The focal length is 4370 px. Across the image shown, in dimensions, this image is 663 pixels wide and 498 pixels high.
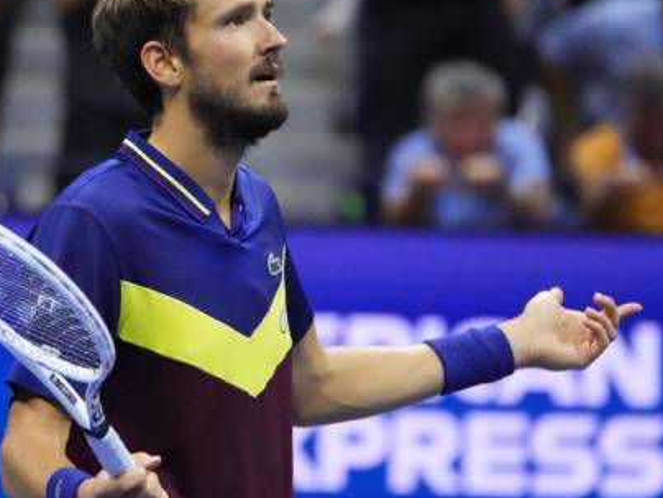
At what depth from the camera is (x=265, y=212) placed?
28.0 ft

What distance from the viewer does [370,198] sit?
1391cm

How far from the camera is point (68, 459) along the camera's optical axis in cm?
786

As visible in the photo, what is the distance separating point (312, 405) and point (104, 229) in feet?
4.04

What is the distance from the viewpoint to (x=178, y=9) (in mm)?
8261

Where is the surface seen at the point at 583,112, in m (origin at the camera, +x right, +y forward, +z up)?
(0.89, 15.48, 0.48)

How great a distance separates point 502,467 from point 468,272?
0.61m

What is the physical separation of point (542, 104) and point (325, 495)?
2.61 metres

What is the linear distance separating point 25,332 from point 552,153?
7.22 meters

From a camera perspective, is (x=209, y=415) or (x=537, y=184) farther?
(x=537, y=184)

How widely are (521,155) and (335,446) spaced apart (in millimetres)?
1506

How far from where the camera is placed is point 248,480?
8090mm

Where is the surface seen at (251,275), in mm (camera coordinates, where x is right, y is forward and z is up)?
(-151, 8296, -50)

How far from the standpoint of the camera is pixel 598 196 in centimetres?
1395

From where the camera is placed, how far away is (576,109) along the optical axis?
15.6 meters

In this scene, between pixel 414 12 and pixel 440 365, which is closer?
pixel 440 365

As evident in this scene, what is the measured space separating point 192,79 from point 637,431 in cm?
520

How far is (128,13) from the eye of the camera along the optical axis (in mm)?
8331

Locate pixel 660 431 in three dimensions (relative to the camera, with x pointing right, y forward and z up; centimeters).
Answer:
(100, 1330, -55)

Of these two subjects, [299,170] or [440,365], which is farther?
[299,170]

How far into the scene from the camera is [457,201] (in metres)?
13.9
